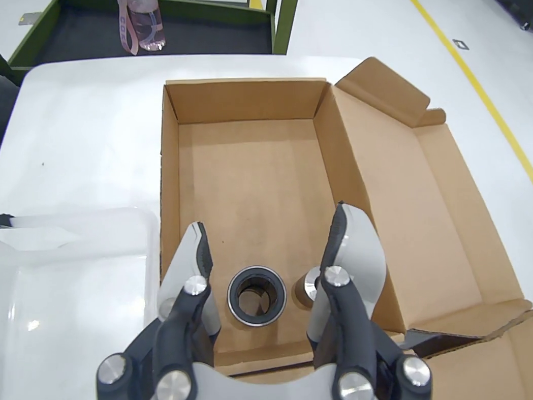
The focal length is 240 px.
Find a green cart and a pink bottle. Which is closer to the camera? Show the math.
Green cart: pixel (213, 37), depth ≈ 69.2 cm
Pink bottle: pixel (136, 20), depth ≈ 58.9 cm
Comparison: 58.9 < 69.2
Closer to the camera: pink bottle
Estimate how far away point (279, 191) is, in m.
0.326
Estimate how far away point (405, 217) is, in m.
0.282
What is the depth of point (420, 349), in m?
0.211
